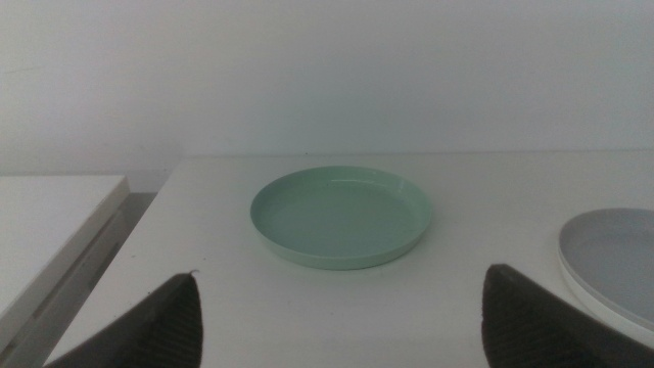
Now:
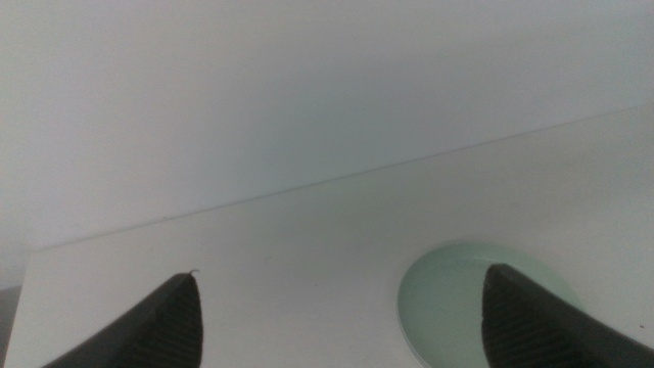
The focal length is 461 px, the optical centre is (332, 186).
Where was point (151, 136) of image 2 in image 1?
[319, 56]
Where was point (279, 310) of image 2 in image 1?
[415, 230]
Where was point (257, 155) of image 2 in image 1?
[411, 102]
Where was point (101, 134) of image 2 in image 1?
[276, 44]
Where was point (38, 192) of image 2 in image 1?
[208, 94]
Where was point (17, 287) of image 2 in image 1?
[162, 193]
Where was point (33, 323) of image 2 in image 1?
[172, 201]
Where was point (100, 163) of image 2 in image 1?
[267, 75]
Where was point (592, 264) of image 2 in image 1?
out of view
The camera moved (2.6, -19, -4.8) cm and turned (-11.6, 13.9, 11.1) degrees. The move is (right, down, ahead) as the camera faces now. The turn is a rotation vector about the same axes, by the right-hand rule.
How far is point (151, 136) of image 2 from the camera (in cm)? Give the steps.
Match in image 1: (319, 56)
Lens distortion: small
Corrected for the turn = (319, 56) rotated by (11.6, -13.9, -11.1) degrees = (160, -44)
Disparity in y = -44 - 136 = -180 px
Pixels from centre = -44 - 186 = -230 px
Depth = (focal length * move down - pixels from centre * move ahead) / disparity = (461 * (-19) - (-230) * (-4.8)) / (-180) = (-8759 - 1104) / (-180) = -9863 / (-180) = 54.8 cm
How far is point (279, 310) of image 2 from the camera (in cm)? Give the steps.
Match in image 1: (415, 230)
Lens distortion: small
Corrected for the turn = (415, 230) rotated by (11.6, -13.9, -11.1) degrees = (300, 131)
Disparity in y = 131 - 310 = -179 px
Pixels from centre = 131 - 186 = -55 px
Depth = (focal length * move down - pixels from centre * move ahead) / disparity = (461 * (-19) - (-55) * (-4.8)) / (-179) = (-8759 - 264) / (-179) = -9023 / (-179) = 50.4 cm
